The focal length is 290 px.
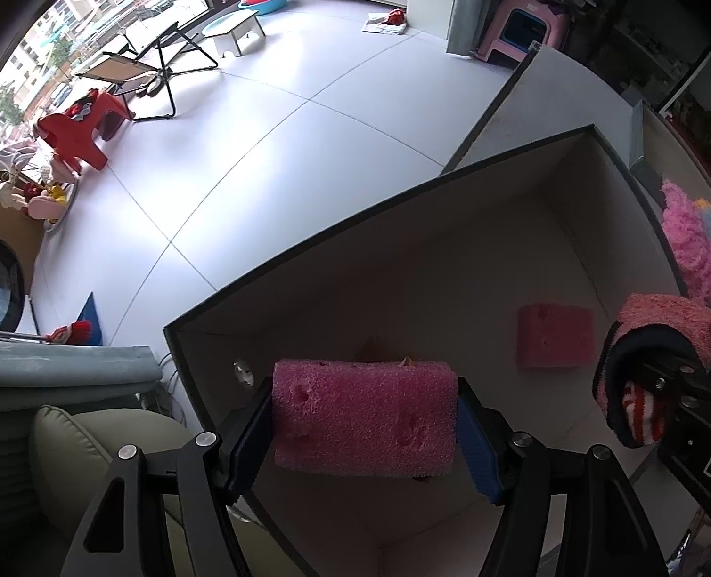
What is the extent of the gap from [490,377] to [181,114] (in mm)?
1527

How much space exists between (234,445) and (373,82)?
1248mm

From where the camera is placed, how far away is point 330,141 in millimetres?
886

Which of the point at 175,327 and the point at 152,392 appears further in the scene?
the point at 152,392

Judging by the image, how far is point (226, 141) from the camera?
929 millimetres

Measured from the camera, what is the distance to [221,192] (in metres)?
0.873

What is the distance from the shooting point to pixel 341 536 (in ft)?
0.433

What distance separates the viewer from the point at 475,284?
0.200 metres

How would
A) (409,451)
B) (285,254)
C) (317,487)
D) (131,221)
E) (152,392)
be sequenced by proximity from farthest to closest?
(131,221)
(152,392)
(317,487)
(285,254)
(409,451)

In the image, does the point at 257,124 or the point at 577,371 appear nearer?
the point at 577,371

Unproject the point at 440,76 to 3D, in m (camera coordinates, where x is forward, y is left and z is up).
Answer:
(0.951, -0.344, 0.901)

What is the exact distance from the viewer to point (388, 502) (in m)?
0.169

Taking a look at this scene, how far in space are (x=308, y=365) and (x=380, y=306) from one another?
10.4 cm

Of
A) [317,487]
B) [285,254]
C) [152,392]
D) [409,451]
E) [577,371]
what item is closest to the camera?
[409,451]

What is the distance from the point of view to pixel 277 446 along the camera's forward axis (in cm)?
9.3

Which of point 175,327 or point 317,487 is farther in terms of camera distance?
point 317,487

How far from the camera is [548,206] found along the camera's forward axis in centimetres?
21.2

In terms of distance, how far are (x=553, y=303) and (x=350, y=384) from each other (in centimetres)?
16.6

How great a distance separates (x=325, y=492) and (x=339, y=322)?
0.120 meters

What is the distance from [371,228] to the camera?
0.130 metres

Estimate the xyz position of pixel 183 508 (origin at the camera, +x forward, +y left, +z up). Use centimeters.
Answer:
(4.3, 4.0, -4.9)

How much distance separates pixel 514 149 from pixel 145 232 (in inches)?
45.68

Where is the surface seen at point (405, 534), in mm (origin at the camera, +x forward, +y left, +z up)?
(161, -37, -188)
